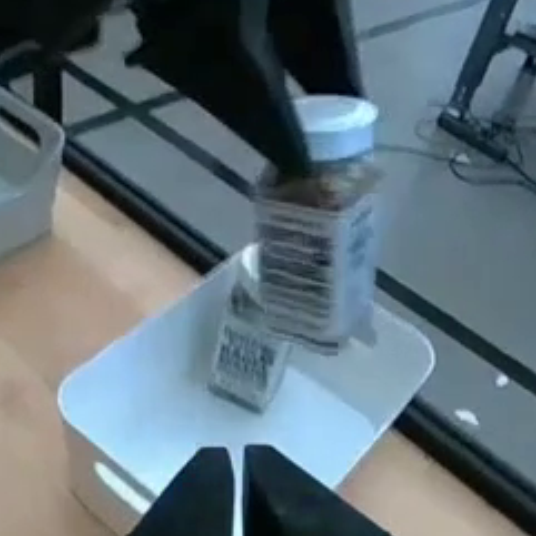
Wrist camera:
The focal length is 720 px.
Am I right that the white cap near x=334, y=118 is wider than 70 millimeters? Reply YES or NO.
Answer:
NO
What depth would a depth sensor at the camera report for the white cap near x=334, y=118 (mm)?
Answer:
280 millimeters
